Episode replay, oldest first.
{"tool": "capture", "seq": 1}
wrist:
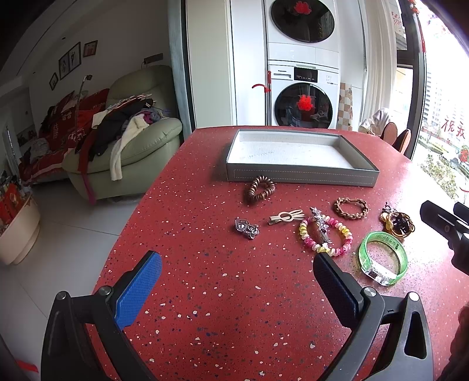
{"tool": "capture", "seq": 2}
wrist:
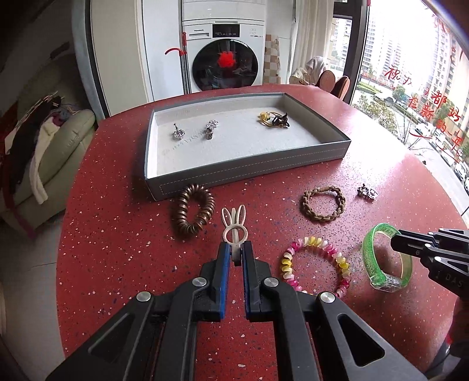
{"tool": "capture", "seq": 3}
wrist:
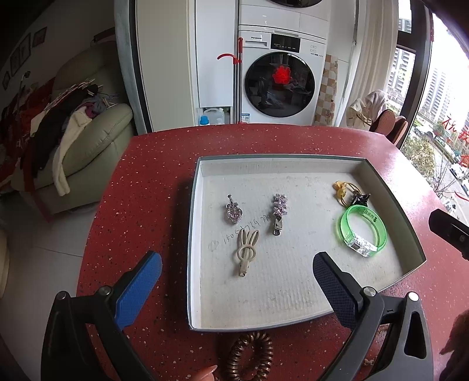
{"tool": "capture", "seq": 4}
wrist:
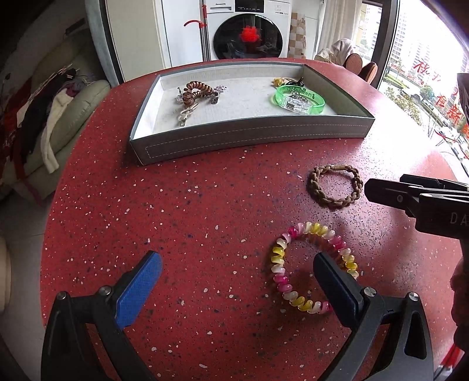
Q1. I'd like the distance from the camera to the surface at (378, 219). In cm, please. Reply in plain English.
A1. From where the picture was taken, the surface at (378, 219) is about 13.4 cm away.

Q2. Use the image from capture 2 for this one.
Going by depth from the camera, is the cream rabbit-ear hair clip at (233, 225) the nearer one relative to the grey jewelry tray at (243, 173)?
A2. yes

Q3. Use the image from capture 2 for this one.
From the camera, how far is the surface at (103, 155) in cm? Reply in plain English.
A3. In camera coordinates, the surface at (103, 155) has a depth of 26.8 cm.

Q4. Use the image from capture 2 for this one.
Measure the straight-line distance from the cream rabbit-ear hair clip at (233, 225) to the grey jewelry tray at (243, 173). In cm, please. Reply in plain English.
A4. The estimated distance from the grey jewelry tray at (243, 173) to the cream rabbit-ear hair clip at (233, 225) is 8.5 cm.

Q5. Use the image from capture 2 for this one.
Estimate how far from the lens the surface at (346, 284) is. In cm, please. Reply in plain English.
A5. Relative to the camera, the surface at (346, 284) sits at a depth of 12.9 cm.

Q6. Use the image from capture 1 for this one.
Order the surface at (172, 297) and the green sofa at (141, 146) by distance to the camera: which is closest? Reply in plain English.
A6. In the depth comparison of the surface at (172, 297) and the green sofa at (141, 146), the closer one is the surface at (172, 297).

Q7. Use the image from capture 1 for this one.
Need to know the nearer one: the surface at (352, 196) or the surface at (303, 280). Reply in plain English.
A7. Comparing the surface at (352, 196) and the surface at (303, 280), the smaller distance from the camera belongs to the surface at (303, 280).

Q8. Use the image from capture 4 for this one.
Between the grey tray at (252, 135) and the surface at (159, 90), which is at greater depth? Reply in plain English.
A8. For the grey tray at (252, 135) versus the surface at (159, 90), the deeper object is the surface at (159, 90).

